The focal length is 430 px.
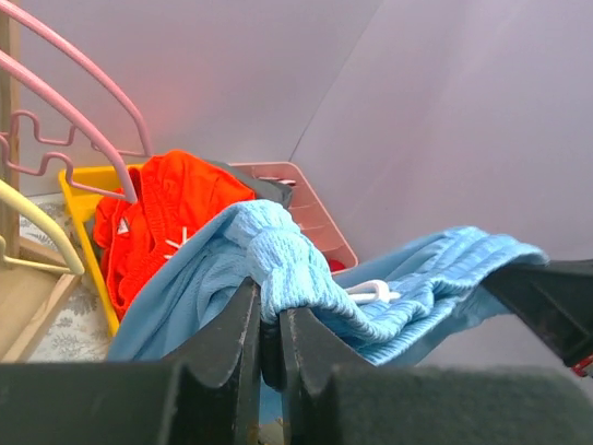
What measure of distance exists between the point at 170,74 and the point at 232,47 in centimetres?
12.2

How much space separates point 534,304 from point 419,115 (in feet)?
1.996

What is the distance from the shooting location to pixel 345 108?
3.225 ft

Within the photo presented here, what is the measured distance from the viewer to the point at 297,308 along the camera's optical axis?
0.113m

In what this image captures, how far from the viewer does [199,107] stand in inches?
33.01

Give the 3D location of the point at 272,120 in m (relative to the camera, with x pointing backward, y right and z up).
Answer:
(-0.991, -0.056, 0.233)

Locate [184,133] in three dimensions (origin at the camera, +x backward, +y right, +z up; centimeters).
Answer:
(-86.9, -23.0, 18.0)

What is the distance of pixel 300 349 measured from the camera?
8.5 centimetres

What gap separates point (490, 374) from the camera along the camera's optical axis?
0.033 metres

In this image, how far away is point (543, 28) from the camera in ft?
2.206

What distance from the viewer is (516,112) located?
72.0cm

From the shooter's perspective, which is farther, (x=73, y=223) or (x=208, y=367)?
(x=73, y=223)

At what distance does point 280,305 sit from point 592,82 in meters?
0.705

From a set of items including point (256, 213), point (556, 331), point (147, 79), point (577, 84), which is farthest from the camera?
point (147, 79)

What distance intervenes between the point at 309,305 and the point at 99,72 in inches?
12.21

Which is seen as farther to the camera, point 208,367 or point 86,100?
point 86,100

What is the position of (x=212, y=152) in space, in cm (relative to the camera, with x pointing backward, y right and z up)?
(-95.9, -18.9, 15.6)

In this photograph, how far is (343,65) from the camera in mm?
966

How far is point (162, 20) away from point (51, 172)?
12.96 inches

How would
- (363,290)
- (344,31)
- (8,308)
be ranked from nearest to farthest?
(363,290)
(8,308)
(344,31)

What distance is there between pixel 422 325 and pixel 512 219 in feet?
2.016

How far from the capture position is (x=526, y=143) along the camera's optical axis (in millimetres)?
714

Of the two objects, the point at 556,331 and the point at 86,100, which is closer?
the point at 556,331
